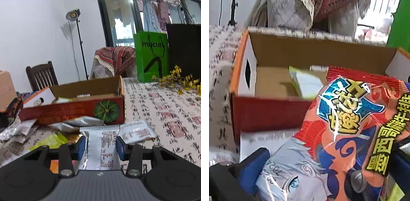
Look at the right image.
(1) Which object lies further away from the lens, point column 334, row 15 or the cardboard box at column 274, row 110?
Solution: The more distant is point column 334, row 15.
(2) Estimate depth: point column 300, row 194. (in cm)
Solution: Around 11.5 centimeters.
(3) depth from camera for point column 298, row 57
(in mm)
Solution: Its depth is about 457 millimeters.
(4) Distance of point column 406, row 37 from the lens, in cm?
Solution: Around 63.3 centimeters.
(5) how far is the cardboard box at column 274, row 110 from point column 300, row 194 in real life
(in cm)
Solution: Approximately 14.0 centimeters.
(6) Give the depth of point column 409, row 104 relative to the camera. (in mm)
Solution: Estimated at 144 millimeters.
